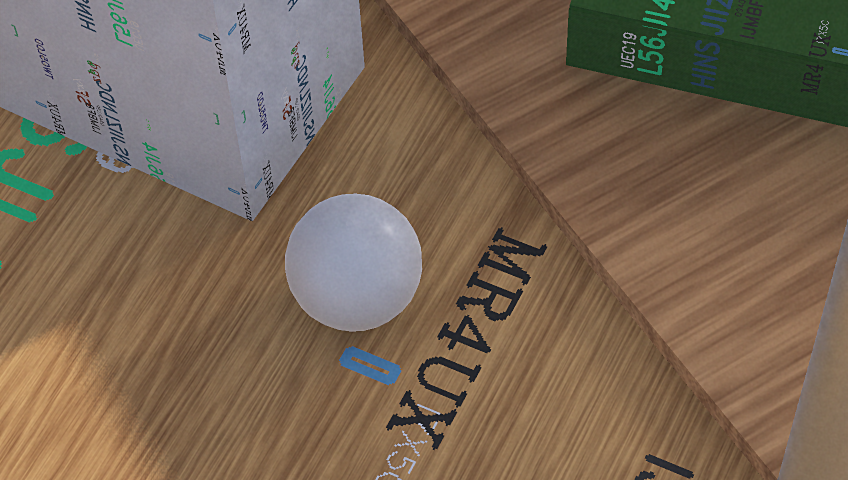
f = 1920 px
distance camera the ball @ <353, 262>
(Unit: cm)
Answer:
It's roughly 53.6 cm from the lens.
Guess how far point <133, 116> is from the lens. (Unit: cm)
Answer:
Looks like 57.6 cm.
What's the range from the camera to point <756, 386>? (Unit: cm)
Answer:
Close to 54.3 cm.
Give me the range from the camera to point <434, 466>. (Unit: cm)
Answer:
Depth: 54.1 cm.
If I'm looking through this camera, how far away is point <474, 104>? (Unit: cm)
Answer:
Roughly 60.3 cm from the viewpoint.
